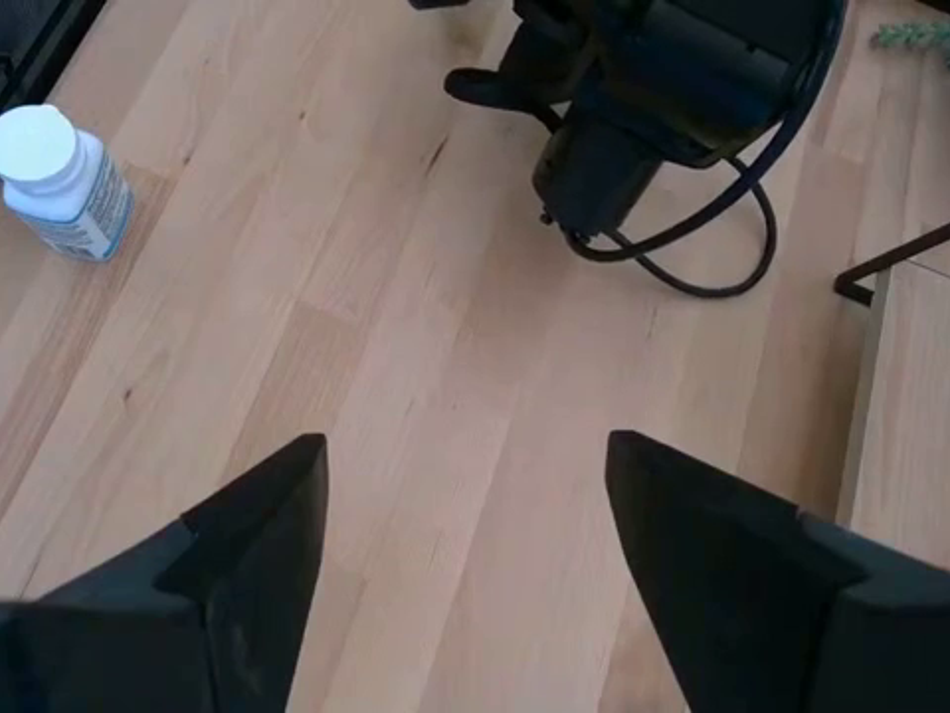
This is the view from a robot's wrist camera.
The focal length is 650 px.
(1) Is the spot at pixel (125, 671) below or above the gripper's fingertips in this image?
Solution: Below.
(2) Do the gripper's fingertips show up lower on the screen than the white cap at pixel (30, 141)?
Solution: Yes.
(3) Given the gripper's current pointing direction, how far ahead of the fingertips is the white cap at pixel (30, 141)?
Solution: 22cm.
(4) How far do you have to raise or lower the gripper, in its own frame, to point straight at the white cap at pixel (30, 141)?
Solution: Up 4cm.
